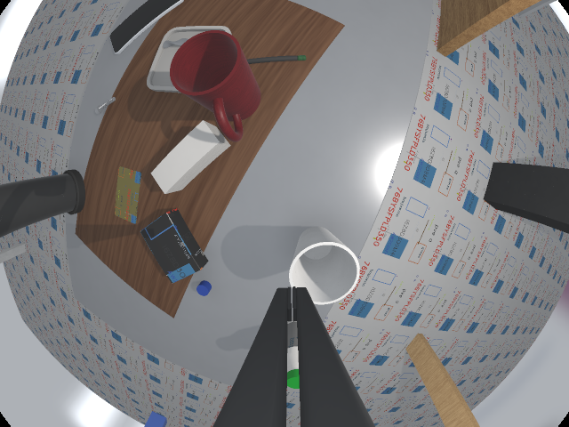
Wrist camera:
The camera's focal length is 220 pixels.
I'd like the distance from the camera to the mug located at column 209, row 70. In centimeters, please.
19.9 centimeters
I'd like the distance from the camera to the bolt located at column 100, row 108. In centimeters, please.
24.7 centimeters
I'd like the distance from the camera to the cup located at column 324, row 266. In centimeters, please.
27.0 centimeters
